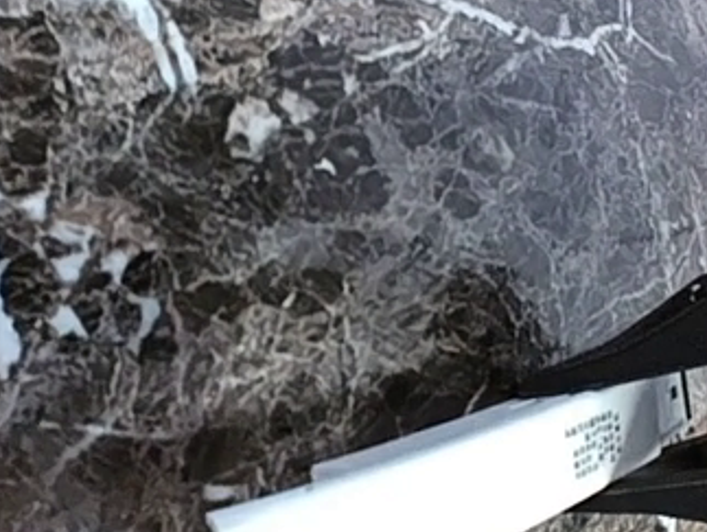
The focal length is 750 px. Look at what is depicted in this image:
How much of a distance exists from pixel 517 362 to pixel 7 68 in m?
0.16

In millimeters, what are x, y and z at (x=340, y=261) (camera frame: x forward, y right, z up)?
(183, -3, 1)

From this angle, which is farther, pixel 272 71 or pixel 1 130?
pixel 272 71

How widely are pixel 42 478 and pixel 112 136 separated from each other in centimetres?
7.0

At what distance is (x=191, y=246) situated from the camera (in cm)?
15.7

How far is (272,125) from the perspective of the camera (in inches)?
6.86

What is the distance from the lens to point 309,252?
17.7 centimetres

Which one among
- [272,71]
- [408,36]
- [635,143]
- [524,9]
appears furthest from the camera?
[635,143]

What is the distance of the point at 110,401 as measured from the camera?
14.0 centimetres

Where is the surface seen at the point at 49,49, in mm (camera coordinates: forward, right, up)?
(140, -62, 44)

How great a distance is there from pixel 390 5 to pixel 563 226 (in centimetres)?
9.6

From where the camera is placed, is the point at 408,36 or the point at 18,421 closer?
the point at 18,421

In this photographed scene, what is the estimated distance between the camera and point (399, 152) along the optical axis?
201 mm

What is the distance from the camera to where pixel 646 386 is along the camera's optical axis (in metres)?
0.21

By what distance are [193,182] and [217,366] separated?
40 millimetres

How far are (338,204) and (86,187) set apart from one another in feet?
0.21

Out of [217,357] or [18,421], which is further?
[217,357]

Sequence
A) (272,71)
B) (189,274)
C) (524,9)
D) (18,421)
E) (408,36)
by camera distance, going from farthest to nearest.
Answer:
(524,9) > (408,36) > (272,71) > (189,274) > (18,421)

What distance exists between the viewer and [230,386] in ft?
0.52

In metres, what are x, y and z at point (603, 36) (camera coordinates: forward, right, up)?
(0.291, 0.105, 0.094)

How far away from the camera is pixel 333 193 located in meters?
0.18

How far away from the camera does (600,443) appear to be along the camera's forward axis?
0.20 m

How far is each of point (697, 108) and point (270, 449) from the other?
29.2 centimetres
